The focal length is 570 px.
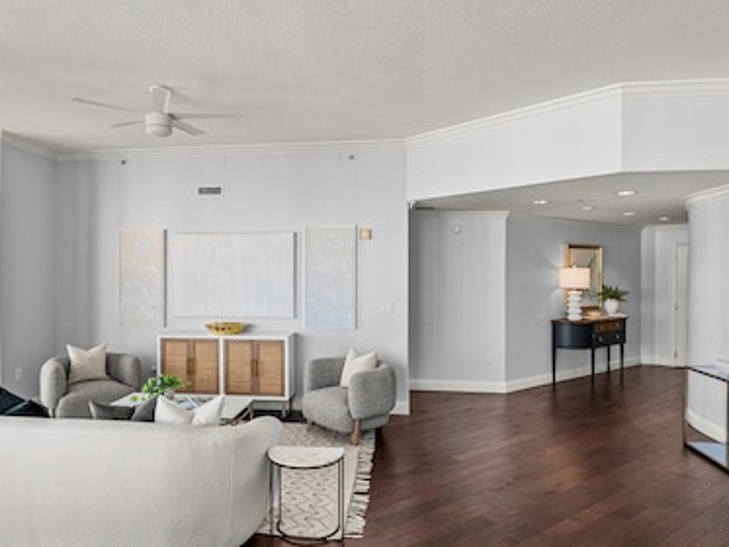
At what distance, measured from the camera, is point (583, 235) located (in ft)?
26.3

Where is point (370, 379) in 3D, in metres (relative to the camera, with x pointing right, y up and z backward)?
(0.04, -0.92, -4.90)

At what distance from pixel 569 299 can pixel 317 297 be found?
11.9 feet

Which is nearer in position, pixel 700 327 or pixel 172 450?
pixel 172 450

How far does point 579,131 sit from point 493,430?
9.02ft

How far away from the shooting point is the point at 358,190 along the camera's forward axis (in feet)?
19.6

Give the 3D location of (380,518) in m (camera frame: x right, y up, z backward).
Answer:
(0.08, -1.48, -3.42)

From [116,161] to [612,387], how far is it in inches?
257

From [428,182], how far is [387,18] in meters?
2.73

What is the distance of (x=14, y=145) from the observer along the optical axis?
5.46 meters

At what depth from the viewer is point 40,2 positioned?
274cm

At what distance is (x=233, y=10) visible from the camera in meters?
2.89

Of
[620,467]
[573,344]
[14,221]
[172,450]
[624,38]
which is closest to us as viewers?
[172,450]

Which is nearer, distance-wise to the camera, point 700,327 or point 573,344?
point 700,327

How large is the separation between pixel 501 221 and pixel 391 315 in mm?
2029

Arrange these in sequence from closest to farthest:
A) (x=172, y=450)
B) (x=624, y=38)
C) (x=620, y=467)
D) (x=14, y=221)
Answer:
(x=172, y=450)
(x=624, y=38)
(x=620, y=467)
(x=14, y=221)

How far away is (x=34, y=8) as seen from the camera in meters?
2.80

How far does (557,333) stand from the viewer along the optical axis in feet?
24.7

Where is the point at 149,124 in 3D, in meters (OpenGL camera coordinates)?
(-1.57, 1.08, -4.00)

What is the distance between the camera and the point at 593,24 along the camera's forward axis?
10.4 ft

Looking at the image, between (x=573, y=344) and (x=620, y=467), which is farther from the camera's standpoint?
(x=573, y=344)

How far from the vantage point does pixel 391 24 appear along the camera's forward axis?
10.2 feet

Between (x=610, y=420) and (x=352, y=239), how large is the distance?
313 cm
